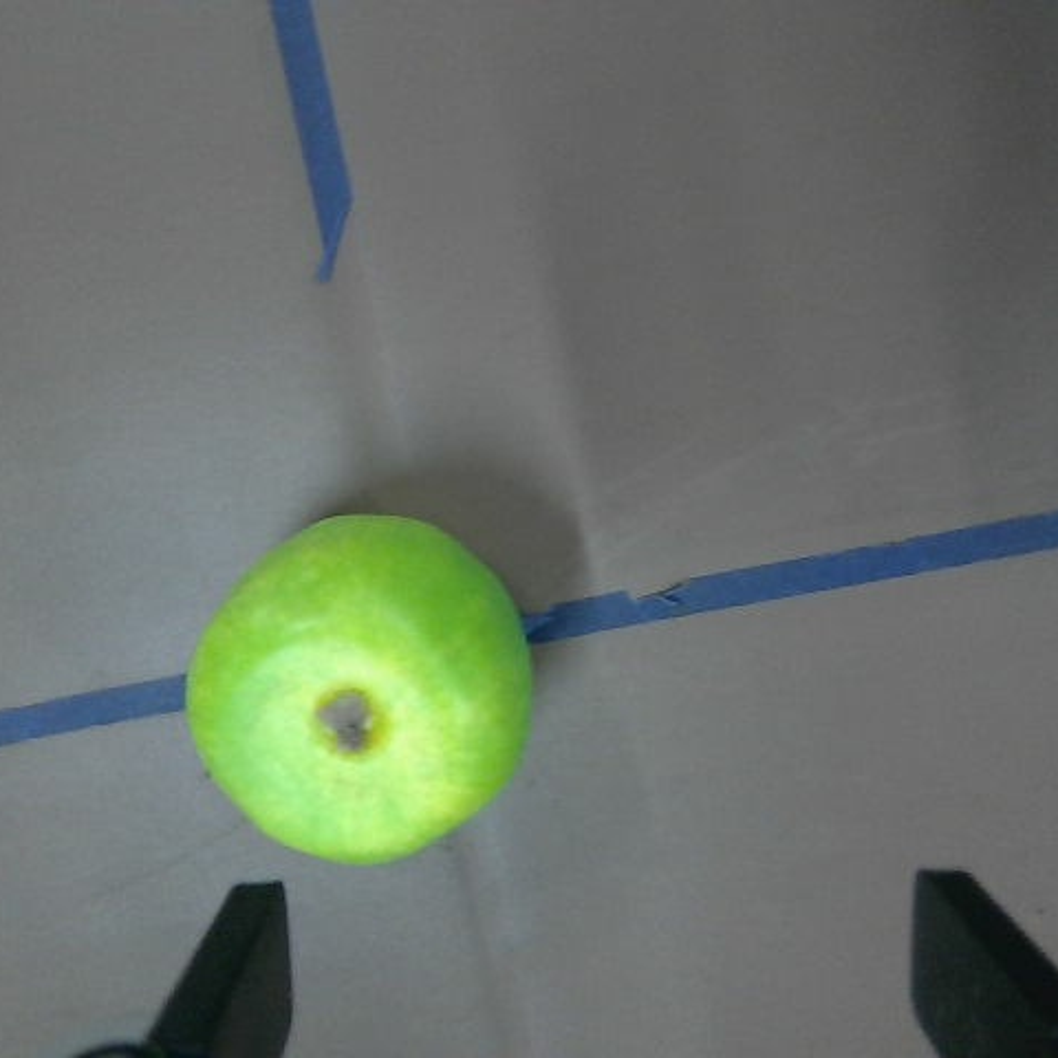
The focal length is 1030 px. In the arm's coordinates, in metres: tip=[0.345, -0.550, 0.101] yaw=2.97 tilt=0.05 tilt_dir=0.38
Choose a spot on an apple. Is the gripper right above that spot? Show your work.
Apple: at (360, 684)
Where the gripper would land: (581, 683)
Gap right in the image ≈ -0.047 m
Gap up in the image ≈ 0.019 m
Image right, in the arm's axes = (cos(yaw), sin(yaw)) = (cos(2.97), sin(2.97)) = (-0.985, 0.171)
Image up, in the arm's axes = (-sin(yaw), cos(yaw)) = (-0.171, -0.985)
Move = gap right × image right + gap up × image up = -0.047 × (-0.985, 0.171) + 0.019 × (-0.171, -0.985) = (0.043, -0.027) m
Goal = tip + move = (0.345, -0.550) + (0.043, -0.027) = (0.388, -0.577) m
Distance to move = √(0.043² + (-0.027)²) = 0.051 m
Lined up (within 0.02 m)? 0.051 ≥ 0.02, so no
